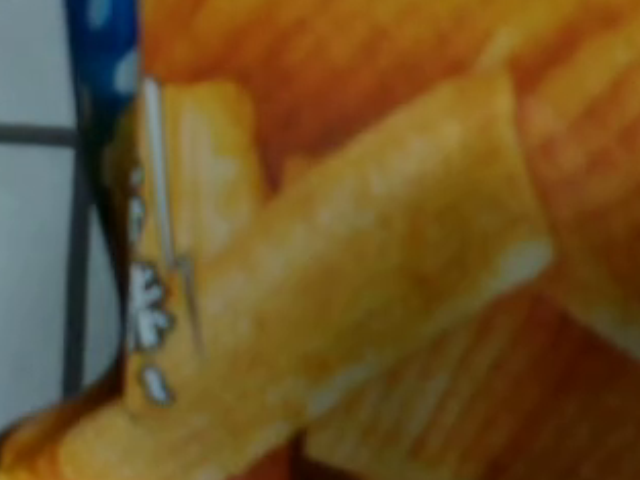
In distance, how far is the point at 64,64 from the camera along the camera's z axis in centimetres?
14.5

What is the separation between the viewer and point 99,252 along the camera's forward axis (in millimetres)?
144

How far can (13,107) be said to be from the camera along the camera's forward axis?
14.6 centimetres

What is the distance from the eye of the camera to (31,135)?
145 millimetres

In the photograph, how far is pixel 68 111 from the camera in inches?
5.71
